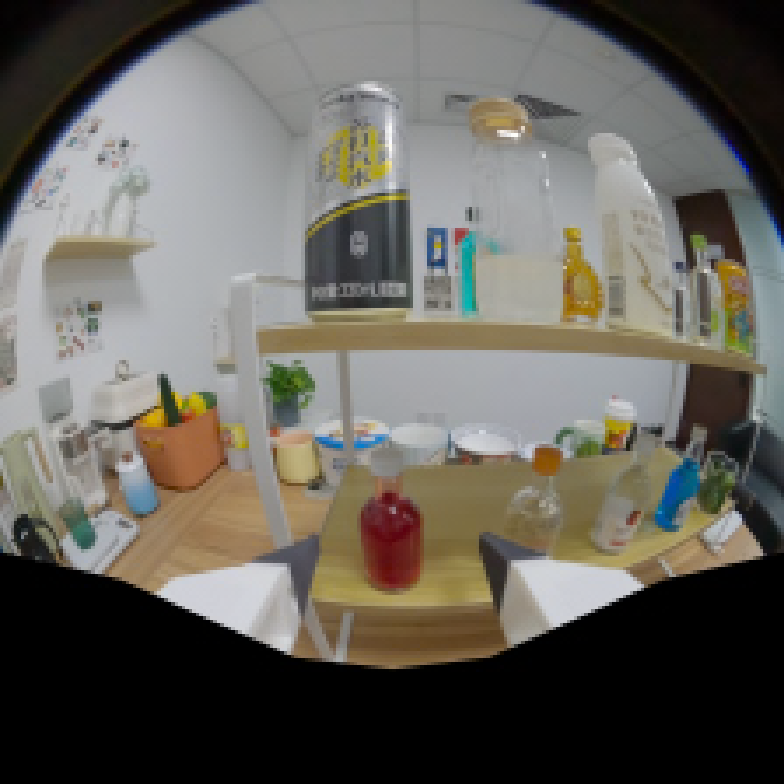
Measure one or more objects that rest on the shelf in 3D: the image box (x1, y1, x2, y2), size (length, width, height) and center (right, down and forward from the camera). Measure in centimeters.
1. red liquid bottle: [360, 448, 420, 592]; [3.2, 1.8, 9.9]; [0.0, 8.4, 16.4] cm

